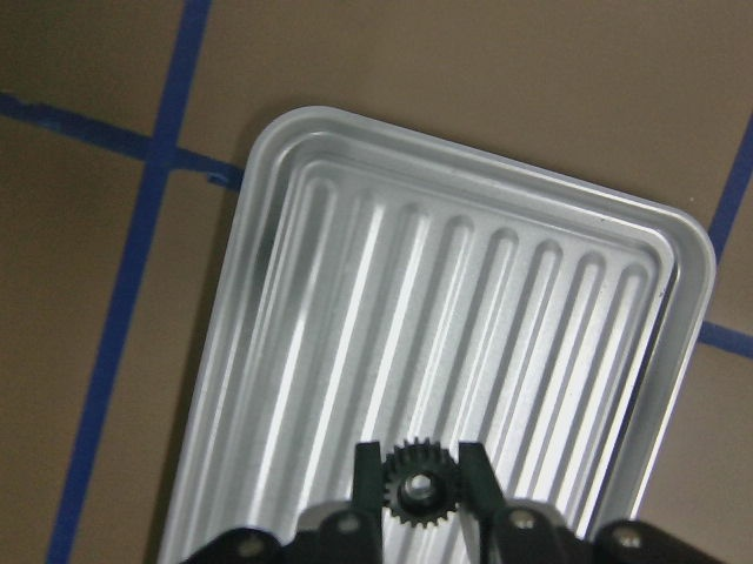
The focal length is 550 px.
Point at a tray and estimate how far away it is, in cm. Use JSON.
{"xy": [421, 287], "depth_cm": 23.1}
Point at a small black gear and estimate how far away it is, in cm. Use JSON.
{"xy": [421, 476], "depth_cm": 14.4}
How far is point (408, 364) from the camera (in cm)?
23.5
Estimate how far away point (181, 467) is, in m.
0.23
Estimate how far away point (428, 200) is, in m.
0.23
